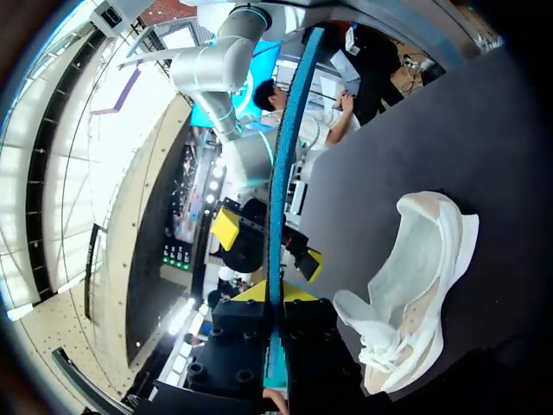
The nearer to the camera, of the surface at (181, 141) and the surface at (162, 104), is the surface at (162, 104).
The nearer to the camera, of the surface at (221, 329) and the surface at (137, 197), is the surface at (221, 329).
From the viewpoint of this photo, the surface at (180, 355) is 4.4 metres away.
The estimated depth of the surface at (200, 231) from the camera is 6.3 metres.
